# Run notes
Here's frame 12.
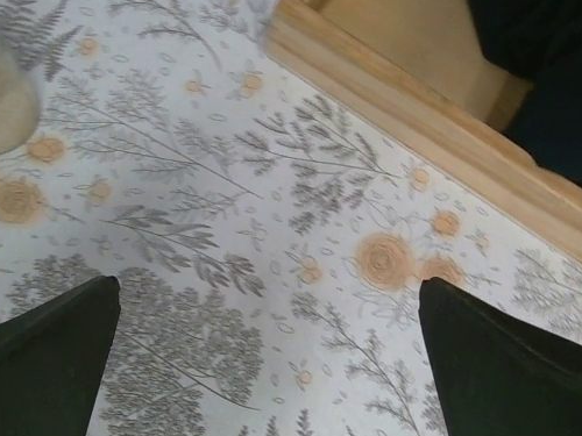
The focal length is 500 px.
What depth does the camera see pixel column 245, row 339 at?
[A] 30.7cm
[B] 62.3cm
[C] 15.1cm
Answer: [A]
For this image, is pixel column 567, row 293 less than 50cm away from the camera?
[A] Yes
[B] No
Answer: [A]
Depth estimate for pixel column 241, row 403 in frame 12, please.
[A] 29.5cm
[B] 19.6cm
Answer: [A]
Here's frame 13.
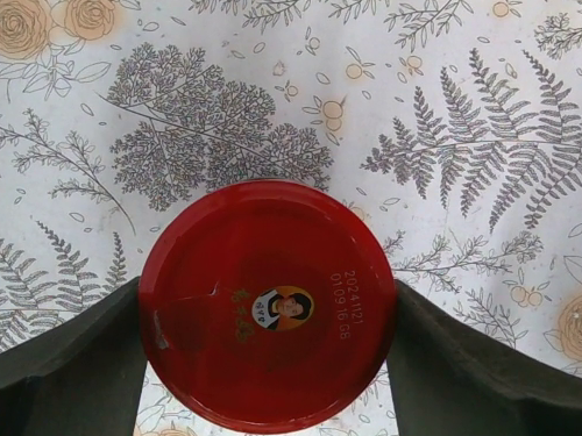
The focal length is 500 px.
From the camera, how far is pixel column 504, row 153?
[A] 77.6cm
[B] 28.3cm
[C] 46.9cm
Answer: [B]
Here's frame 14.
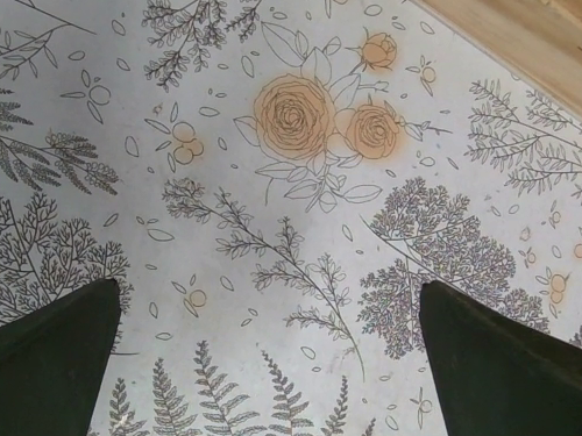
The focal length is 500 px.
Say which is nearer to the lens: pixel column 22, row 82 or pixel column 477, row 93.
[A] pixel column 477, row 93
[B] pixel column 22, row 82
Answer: [B]
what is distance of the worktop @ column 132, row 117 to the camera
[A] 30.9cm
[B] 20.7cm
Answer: [B]
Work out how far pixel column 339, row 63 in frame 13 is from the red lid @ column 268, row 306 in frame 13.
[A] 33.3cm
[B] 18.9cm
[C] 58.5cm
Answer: [B]
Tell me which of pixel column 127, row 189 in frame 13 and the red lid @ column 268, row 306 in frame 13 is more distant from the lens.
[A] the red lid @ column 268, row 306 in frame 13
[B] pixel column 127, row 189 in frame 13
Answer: [B]
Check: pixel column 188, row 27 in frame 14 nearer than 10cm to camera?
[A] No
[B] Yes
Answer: [A]
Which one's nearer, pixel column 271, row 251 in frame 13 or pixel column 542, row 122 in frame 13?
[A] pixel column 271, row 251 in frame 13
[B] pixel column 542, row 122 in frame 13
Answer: [A]
